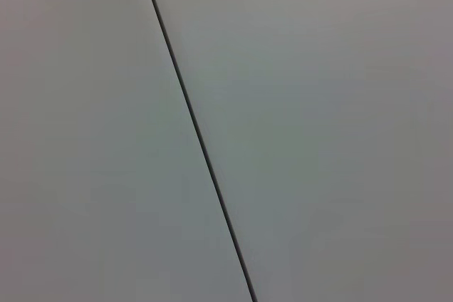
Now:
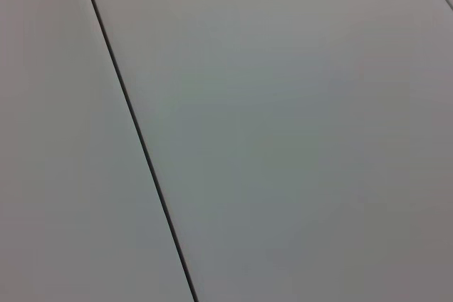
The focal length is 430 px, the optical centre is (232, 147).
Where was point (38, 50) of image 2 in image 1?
[87, 12]
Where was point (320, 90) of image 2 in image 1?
[375, 57]
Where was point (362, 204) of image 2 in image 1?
[418, 178]
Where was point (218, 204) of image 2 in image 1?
[267, 172]
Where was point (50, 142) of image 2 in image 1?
[100, 105]
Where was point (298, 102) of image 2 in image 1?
[352, 69]
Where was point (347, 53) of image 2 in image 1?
[406, 19]
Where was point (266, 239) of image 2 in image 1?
[317, 210]
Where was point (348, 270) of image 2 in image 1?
[402, 244]
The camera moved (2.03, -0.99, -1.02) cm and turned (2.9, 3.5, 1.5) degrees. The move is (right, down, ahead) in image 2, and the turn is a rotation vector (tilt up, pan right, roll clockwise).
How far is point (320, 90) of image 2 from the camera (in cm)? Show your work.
In image 1: (375, 57)
Lens distortion: small
Corrected for the turn = (375, 57) rotated by (-2.9, -3.5, -1.5) degrees = (343, 78)
Parallax in x = 343 - 320 = 23 px
Pixels from centre = 343 - 232 = 111 px
Depth = (focal length * move right - pixels from centre * move ahead) / parallax = (430 * 2.03 - 111 * (-1.02)) / 23 = (872.9 - (-113.22)) / 23 = 986.12 / 23 = 42.9 cm
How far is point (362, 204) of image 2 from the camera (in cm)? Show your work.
In image 1: (418, 178)
Lens distortion: small
Corrected for the turn = (418, 178) rotated by (-2.9, -3.5, -1.5) degrees = (389, 195)
Parallax in x = 389 - 362 = 27 px
Pixels from centre = 389 - 232 = 157 px
Depth = (focal length * move right - pixels from centre * move ahead) / parallax = (430 * 2.03 - 157 * (-1.02)) / 27 = (872.9 - (-160.14)) / 27 = 1033.04 / 27 = 38.3 cm
